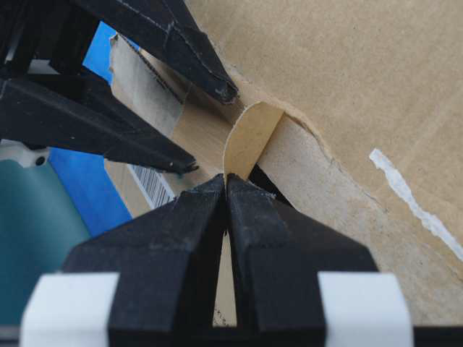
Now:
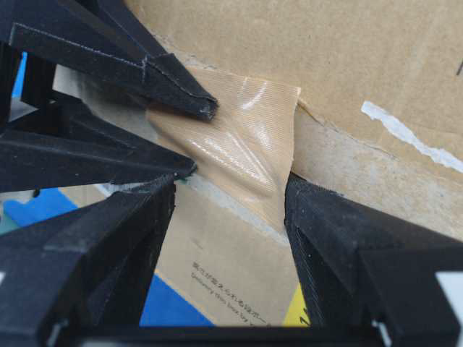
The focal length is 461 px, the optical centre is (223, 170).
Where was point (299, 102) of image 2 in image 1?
[314, 133]
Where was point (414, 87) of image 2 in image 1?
[425, 147]
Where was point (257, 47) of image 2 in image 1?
[293, 72]
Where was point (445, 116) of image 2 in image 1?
[446, 184]
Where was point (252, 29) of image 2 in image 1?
[295, 55]
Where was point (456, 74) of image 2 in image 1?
out of view
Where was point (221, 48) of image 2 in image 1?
[261, 65]
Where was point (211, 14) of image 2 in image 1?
[263, 32]
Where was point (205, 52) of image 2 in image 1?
[246, 66]
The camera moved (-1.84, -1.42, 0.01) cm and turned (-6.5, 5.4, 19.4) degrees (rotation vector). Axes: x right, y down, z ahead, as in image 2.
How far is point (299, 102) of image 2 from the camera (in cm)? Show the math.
Match in image 1: (314, 133)
Lens distortion: small
Without the rotation = (314, 133) rotated by (6.5, -5.4, -19.4) degrees = (245, 60)
Disparity in x = 245 − 299 = -54 px
Pixels from centre = 245 − 223 = 22 px
Depth = (focal length × move right − pixels from centre × move ahead) ÷ disparity = (461 × (-1.84) − 22 × 0.01) ÷ (-54) = (-848.24 − 0.22) ÷ (-54) = -848.46 ÷ (-54) = 15.7 cm
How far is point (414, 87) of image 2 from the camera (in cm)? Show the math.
Match in image 1: (425, 147)
Lens distortion: small
Without the rotation = (425, 147) rotated by (6.5, -5.4, -19.4) degrees = (352, 39)
Disparity in x = 352 − 414 = -62 px
Pixels from centre = 352 − 223 = 129 px
Depth = (focal length × move right − pixels from centre × move ahead) ÷ disparity = (461 × (-1.84) − 129 × 0.01) ÷ (-62) = (-848.24 − 1.29) ÷ (-62) = -849.53 ÷ (-62) = 13.7 cm
